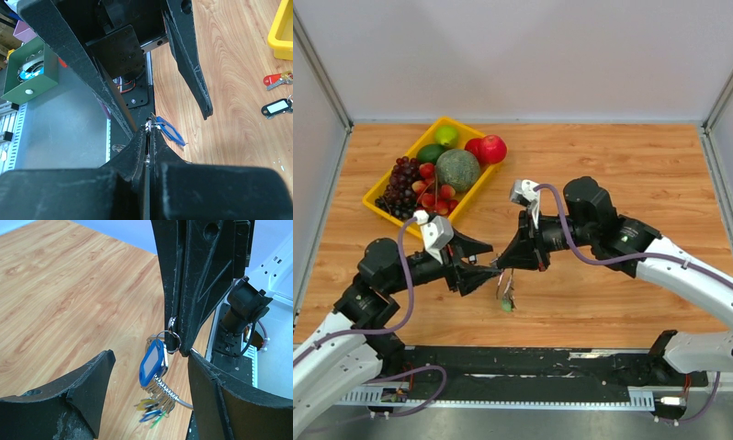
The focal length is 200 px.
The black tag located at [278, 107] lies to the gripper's right.
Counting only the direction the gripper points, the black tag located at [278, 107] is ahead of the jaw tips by 5.5 inches.
